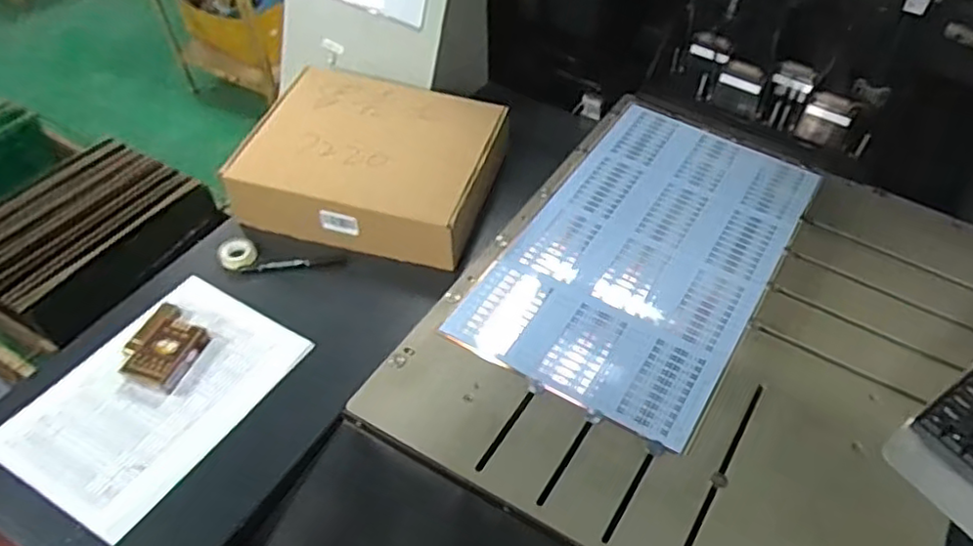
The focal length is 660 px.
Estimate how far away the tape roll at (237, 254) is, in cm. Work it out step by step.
Edge pixels: (216, 254), (258, 254)
True span ≈ 5.7 cm
Apparent span = 258 - 216 = 42 px
Depth = focal length · true span / apparent span = 660 · 5.7 / 42 = 89.6 cm
